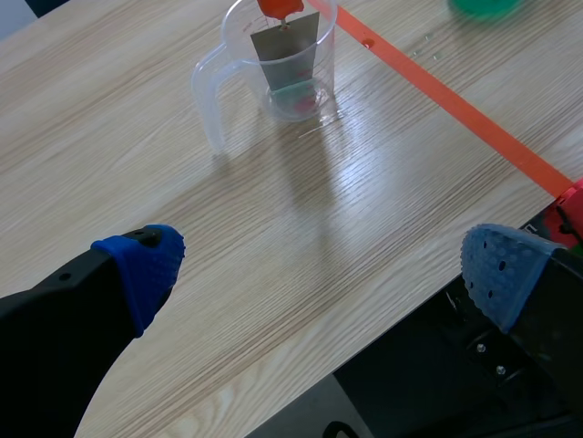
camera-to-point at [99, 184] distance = 352 mm
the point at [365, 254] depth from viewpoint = 278 mm
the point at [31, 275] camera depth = 324 mm
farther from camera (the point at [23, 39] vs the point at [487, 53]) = the point at [23, 39]
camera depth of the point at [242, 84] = 372 mm
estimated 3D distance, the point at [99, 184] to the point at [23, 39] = 296 mm
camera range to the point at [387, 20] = 372 mm
